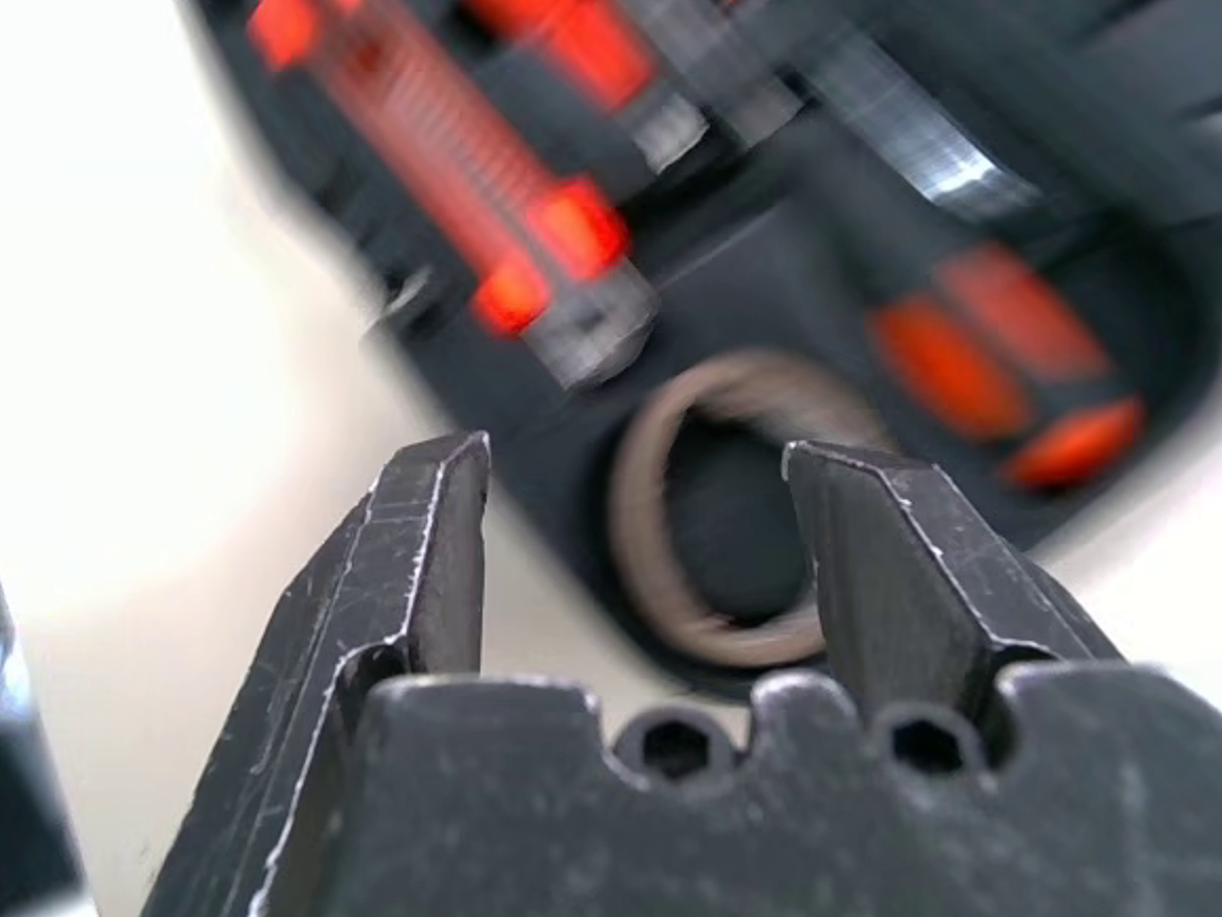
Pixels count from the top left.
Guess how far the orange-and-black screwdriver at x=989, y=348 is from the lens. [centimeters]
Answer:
approx. 15.6 cm
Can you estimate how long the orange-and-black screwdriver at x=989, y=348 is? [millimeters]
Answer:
approx. 79 mm
